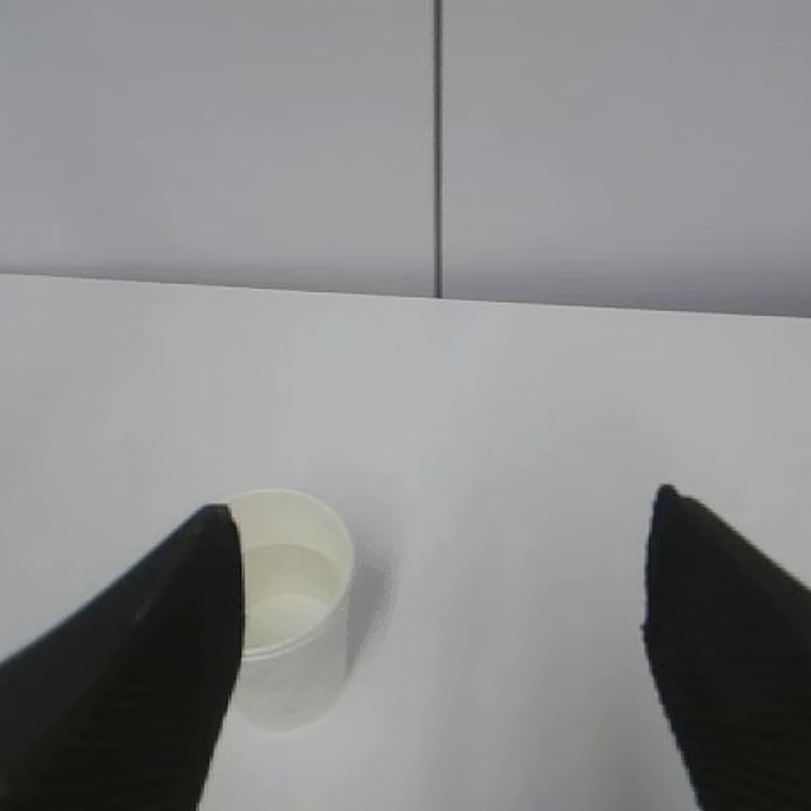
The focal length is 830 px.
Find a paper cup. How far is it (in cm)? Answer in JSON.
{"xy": [291, 605], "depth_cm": 38.1}
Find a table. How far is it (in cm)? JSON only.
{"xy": [583, 408], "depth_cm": 50.3}
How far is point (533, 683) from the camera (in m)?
0.377
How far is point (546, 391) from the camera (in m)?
0.515
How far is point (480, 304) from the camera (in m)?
0.579
